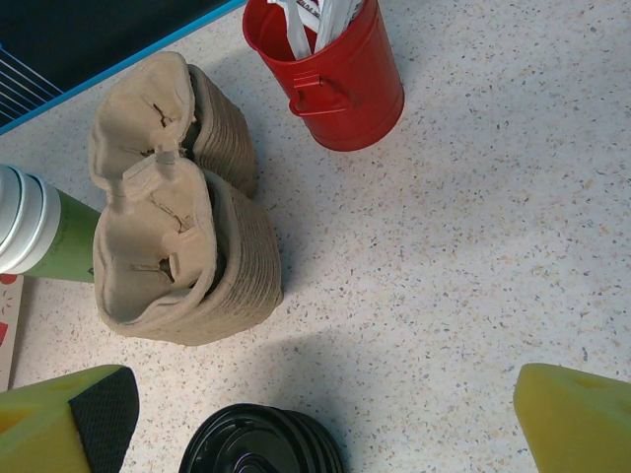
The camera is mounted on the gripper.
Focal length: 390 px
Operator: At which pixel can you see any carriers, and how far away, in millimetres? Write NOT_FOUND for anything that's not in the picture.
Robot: x=168, y=246, 287 mm
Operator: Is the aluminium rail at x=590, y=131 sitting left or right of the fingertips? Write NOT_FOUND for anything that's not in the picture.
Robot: NOT_FOUND
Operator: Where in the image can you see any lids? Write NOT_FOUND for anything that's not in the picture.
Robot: x=261, y=443
